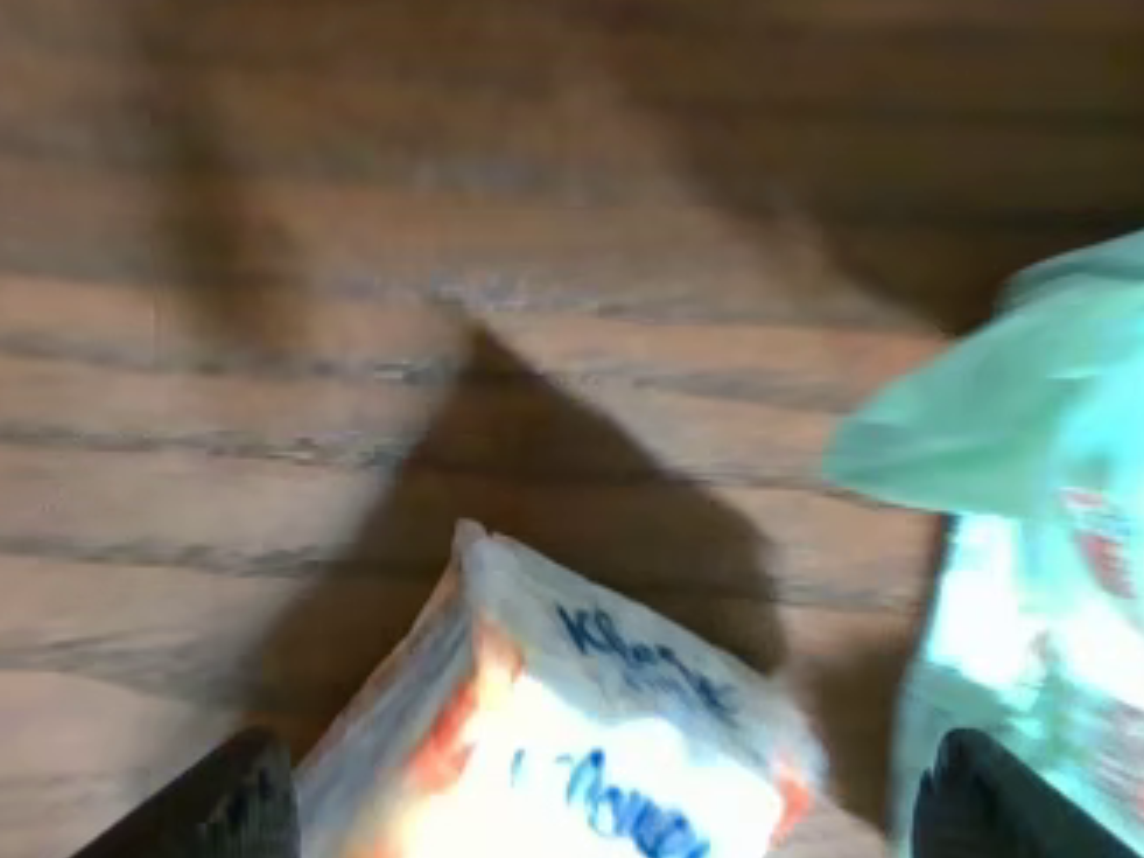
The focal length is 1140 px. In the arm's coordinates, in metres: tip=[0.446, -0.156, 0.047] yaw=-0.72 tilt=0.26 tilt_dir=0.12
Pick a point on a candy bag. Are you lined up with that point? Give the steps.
Candy bag: pixel (554, 779)
Where the gripper would land: (570, 702)
Offset right in the picture ≈ -0.002 m
Offset up in the picture ≈ -0.007 m
Picture right, in the arm's axes = (cos(yaw), sin(yaw)) = (cos(-0.72), sin(-0.72)) = (0.752, -0.659)
Picture up, in the arm's axes = (-sin(yaw), cos(yaw)) = (0.659, 0.752)
Move = offset right × picture right + offset up × picture up = -0.002 × (0.752, -0.659) + (-0.007) × (0.659, 0.752) = (-0.006, -0.004) m
Goal = tip + move = (0.446, -0.156) + (-0.006, -0.004) = (0.440, -0.160) m
Length of the move = √((-0.006)² + (-0.004)²) = 0.007 m
Lined up (within 0.02 m)? 0.007 < 0.02, so yes
